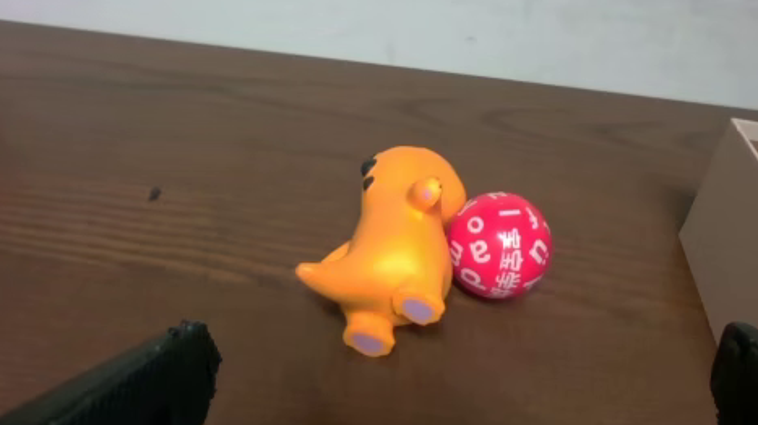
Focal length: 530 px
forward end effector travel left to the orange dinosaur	13.4 centimetres
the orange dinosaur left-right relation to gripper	left
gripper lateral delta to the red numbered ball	right by 2.5 centimetres
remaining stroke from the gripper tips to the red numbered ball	17.4 centimetres
